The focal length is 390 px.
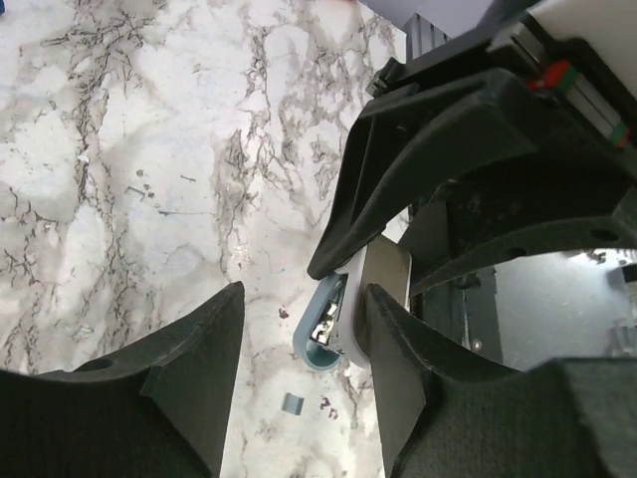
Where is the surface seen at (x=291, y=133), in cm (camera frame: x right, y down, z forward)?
(-3.1, -10.9, 38.9)

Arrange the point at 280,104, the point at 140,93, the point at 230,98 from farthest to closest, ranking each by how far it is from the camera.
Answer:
the point at 280,104
the point at 230,98
the point at 140,93

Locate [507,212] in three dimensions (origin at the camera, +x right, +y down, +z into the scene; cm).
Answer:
(7.0, -1.2, 14.6)

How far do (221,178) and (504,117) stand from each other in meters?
0.268

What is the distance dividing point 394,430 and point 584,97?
0.098 metres

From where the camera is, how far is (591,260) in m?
0.659

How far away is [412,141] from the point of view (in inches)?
4.84

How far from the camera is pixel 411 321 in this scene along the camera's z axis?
10.4 centimetres

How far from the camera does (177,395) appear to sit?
80mm

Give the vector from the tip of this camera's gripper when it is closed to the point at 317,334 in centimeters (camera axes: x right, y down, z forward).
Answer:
(0.5, 2.1, 2.2)

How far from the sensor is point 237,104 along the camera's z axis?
365 millimetres

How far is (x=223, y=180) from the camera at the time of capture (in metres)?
0.331

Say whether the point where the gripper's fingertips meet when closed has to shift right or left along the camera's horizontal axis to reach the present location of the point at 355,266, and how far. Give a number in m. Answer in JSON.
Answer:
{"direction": "right", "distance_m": 0.021}

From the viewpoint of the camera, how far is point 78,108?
285 mm

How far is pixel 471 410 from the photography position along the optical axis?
49mm

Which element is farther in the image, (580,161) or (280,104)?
(280,104)

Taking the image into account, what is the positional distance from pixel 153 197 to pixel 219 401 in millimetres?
221

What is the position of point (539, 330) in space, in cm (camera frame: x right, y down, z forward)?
(28.7, 11.4, 50.9)

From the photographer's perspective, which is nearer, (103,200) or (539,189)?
(539,189)

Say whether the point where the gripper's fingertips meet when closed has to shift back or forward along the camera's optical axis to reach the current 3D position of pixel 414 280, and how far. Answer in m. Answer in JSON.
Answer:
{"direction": "forward", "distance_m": 0.024}

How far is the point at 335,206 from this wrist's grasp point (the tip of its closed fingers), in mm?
54

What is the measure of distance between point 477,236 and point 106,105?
0.287m

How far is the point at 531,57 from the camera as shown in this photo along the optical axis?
101 millimetres

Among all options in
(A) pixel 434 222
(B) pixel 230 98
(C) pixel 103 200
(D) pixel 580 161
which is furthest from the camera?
(B) pixel 230 98

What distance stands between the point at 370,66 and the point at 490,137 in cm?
44.5

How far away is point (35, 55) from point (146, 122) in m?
0.084

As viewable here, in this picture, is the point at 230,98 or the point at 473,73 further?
the point at 230,98
